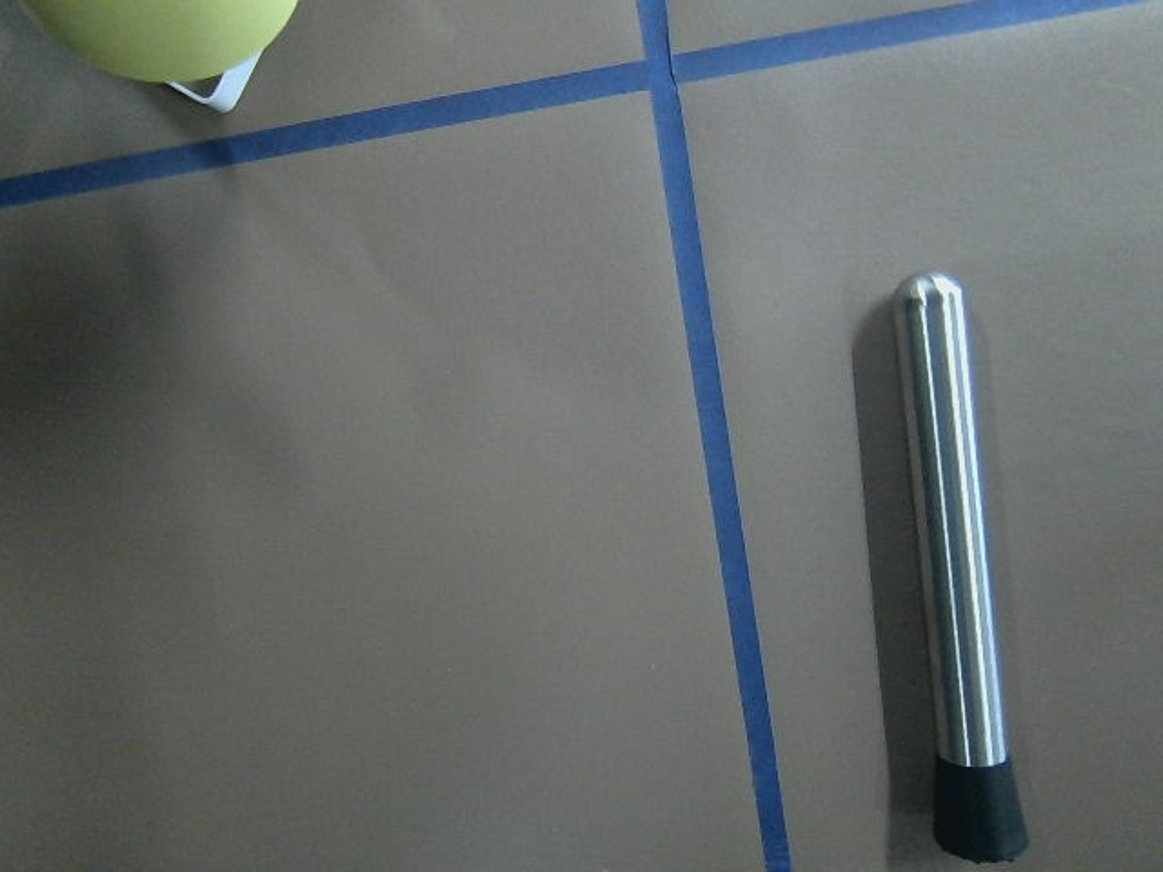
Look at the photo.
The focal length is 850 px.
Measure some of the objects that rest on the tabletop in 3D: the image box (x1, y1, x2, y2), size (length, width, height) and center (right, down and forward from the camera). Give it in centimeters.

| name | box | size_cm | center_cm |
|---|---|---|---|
| silver metal rod | [896, 274, 1009, 767] | [17.3, 2.4, 2.1] | [12.9, 3.1, 30.0] |

